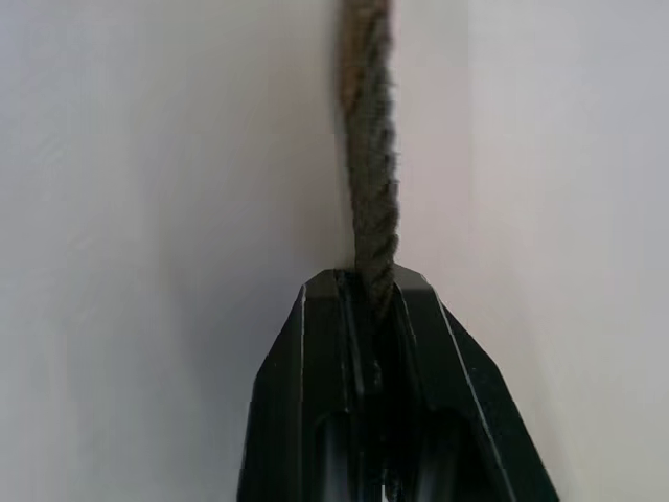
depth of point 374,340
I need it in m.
about 0.068m

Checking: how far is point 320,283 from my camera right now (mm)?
about 73mm

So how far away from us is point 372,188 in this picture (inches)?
about 3.2in

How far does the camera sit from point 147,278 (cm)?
about 9.5cm

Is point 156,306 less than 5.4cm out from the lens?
no

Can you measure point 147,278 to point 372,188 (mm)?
about 56mm

